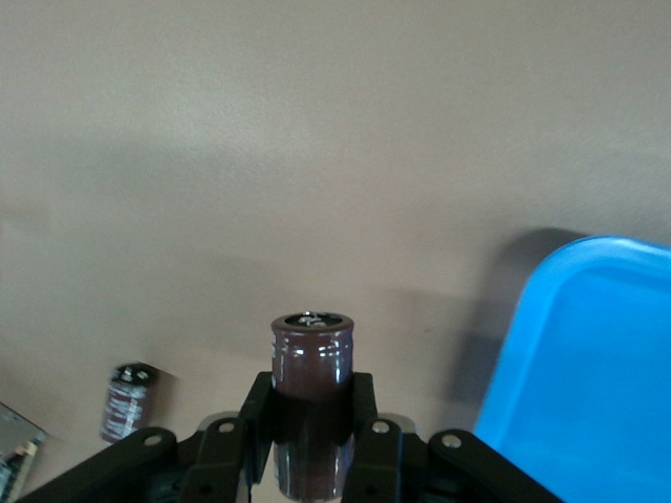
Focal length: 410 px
Query: Tell me how far into the scene the dark brown capacitor seen at (310, 394) sits, measured from the camera. (Unit: mm) No need to be exact.
Result: roughly 132 millimeters
Query: What distance is pixel (88, 171) from the camera at, in mm? No need to be exact.
Result: roughly 264 millimeters
Query: Quick check: how far is pixel (37, 87) from the dark brown capacitor seen at (310, 394), in mm? No need to be exact.
Result: roughly 272 millimeters
